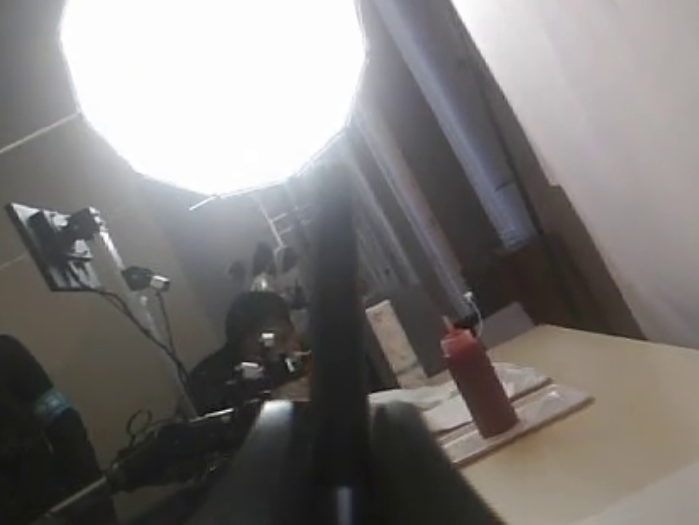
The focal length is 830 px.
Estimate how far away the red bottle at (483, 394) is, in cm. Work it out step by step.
Real size ≈ 18.1 cm
Endpoints: (450, 328), (502, 431)
Apparent size = sqrt((502 - 450)^2 + (431 - 328)^2) = 115 px
Depth = focal length * real size / apparent size = 830 * 18.1 / 115 = 130.6 cm
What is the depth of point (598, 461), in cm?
100.6
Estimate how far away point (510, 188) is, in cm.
332.0
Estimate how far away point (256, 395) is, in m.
1.268
